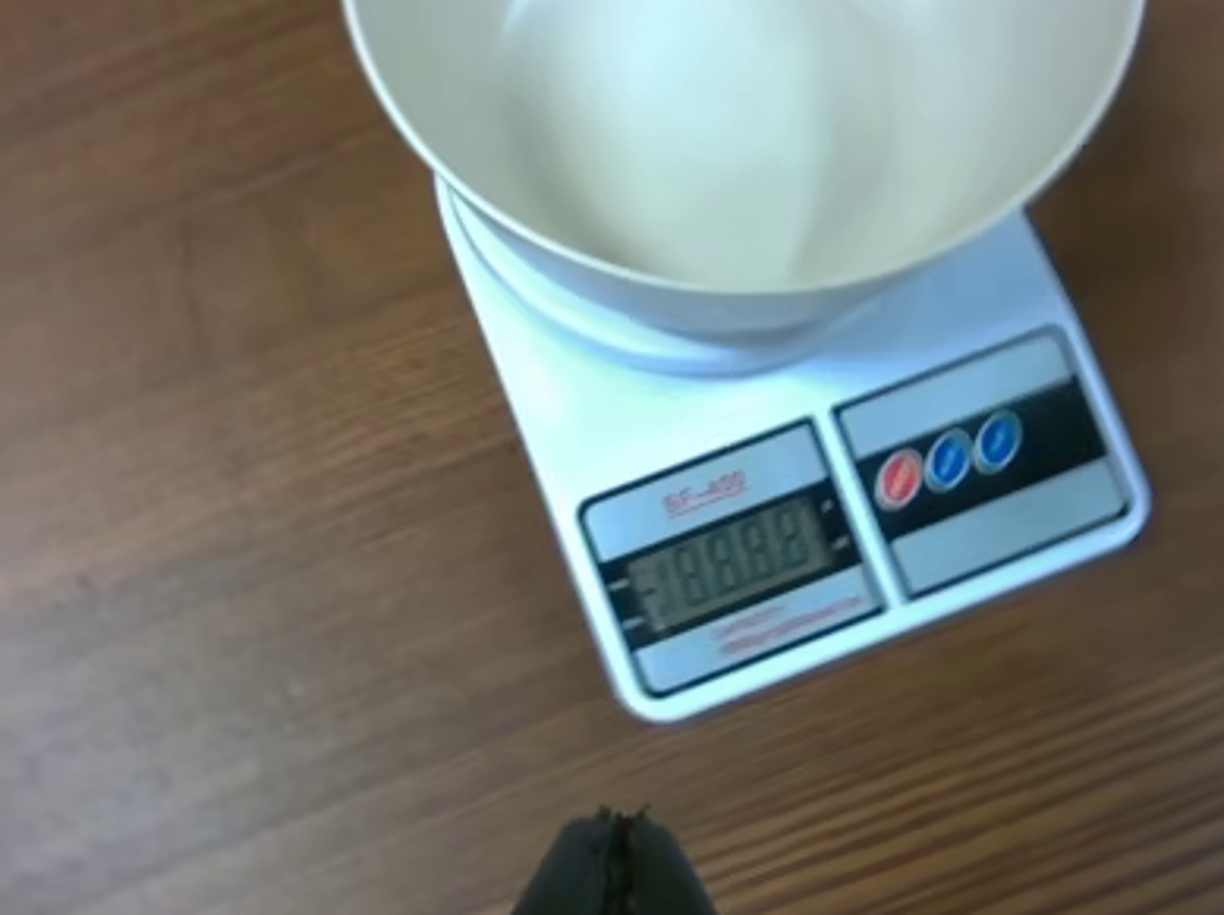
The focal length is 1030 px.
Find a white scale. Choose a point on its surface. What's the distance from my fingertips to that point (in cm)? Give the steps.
Where the fingertips would meet: pixel (620, 873), depth ≈ 9.5 cm
White scale: pixel (813, 488), depth ≈ 27.2 cm
Forward = object depth - fingertip depth = 27.2 - 9.5 = 17.7 cm
Right of the fingertips ≈ 4.9 cm
Down from the fingertips ≈ -4.0 cm
Straight-line distance = √(forward² + right² + down²) = √(17.7² + 4.9² + (-4.0)²) = 18.8 cm
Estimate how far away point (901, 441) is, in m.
0.273
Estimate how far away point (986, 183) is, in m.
0.226
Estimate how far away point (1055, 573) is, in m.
0.287
